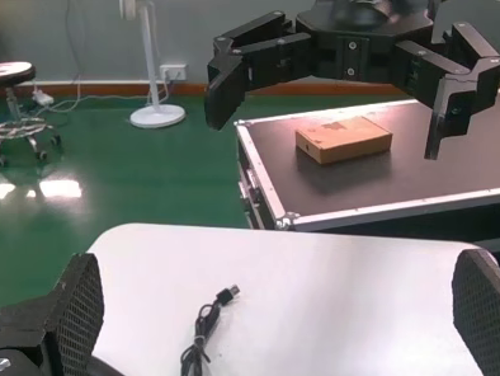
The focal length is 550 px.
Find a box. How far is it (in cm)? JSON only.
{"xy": [345, 139], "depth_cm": 163.4}
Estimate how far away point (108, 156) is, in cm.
294.9
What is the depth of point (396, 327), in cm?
65.3
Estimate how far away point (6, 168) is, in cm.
280.4
